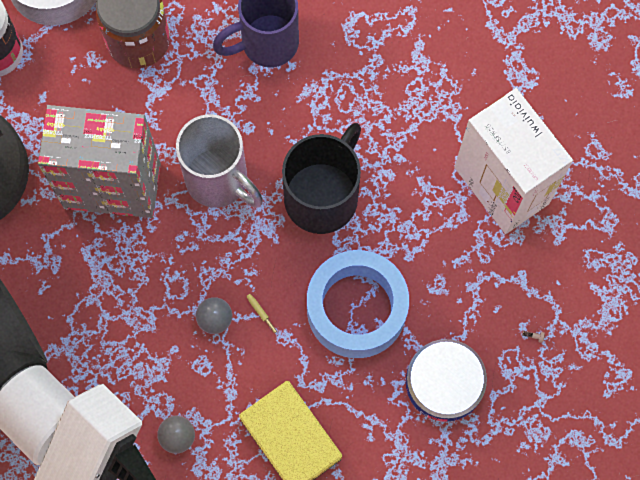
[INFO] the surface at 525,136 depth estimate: 1.51 meters
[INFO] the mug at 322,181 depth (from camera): 1.66 meters
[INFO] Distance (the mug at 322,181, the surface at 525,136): 0.26 meters
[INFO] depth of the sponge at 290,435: 1.56 meters
